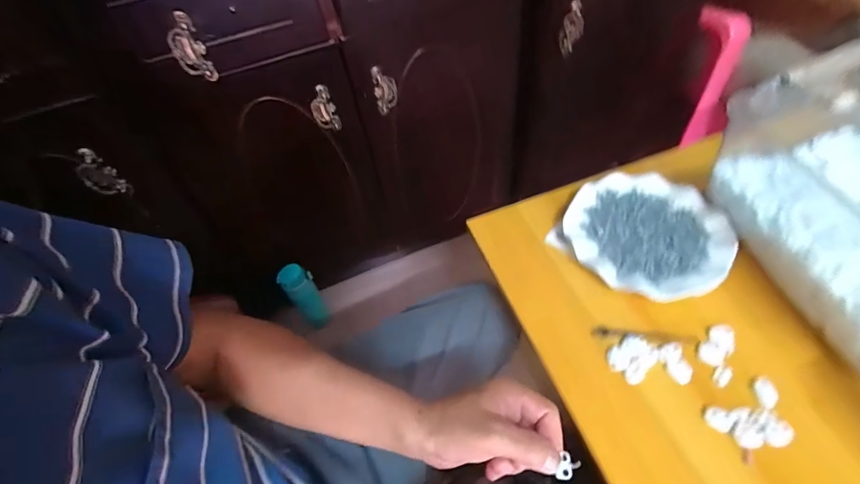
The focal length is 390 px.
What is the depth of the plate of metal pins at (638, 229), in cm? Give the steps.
Opposite edges: (563, 237), (737, 237)
Physical size ~ 21.7 cm
Apparent size = 737 - 563 = 174 px
Depth = focal length * physical size / apparent size = 390 * 21.7 / 174 = 48.6 cm
